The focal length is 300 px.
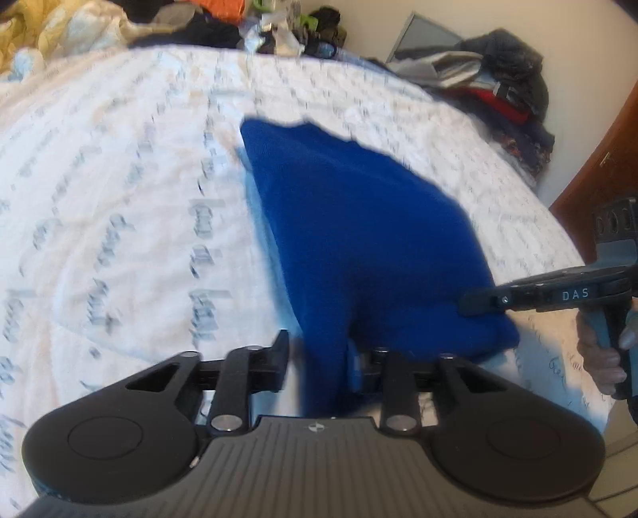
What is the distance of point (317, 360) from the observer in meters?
0.12

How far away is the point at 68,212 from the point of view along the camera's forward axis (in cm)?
16.4

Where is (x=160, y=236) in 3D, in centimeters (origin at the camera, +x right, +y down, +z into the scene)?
(-10.5, -2.0, 18.2)

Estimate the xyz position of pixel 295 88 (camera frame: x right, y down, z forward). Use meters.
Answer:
(-0.033, -0.317, 0.458)

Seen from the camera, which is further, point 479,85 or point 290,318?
point 479,85

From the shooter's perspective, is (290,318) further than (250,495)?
Yes

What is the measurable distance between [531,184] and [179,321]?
211.4cm

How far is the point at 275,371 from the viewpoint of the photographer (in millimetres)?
93

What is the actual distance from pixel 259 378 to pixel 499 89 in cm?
191.6

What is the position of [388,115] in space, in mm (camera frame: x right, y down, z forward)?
(145, -297, 516)

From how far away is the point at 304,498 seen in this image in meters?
0.04

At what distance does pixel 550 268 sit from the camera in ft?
1.20

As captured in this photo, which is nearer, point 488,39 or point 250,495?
point 250,495

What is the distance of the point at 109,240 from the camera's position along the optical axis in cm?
16.5

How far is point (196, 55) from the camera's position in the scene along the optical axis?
0.47 m

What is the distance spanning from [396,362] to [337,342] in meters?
0.04

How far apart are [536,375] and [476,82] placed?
1803mm

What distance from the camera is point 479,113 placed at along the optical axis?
144.1 cm

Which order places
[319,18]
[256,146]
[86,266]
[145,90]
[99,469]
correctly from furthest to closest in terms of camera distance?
[319,18]
[145,90]
[256,146]
[86,266]
[99,469]

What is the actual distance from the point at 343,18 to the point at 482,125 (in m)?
1.81

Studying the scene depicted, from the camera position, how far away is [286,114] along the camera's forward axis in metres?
0.37

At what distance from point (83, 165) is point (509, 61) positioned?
2.03 meters

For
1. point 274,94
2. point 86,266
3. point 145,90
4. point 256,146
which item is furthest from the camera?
point 274,94
